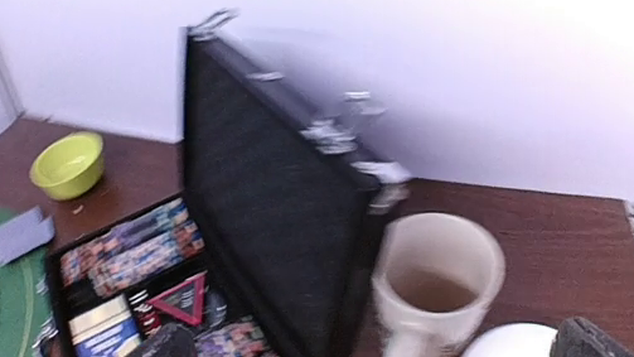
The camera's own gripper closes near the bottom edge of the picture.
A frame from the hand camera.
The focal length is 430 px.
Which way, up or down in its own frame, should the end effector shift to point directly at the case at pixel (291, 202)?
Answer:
down
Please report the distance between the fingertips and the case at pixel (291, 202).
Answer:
20.3 cm
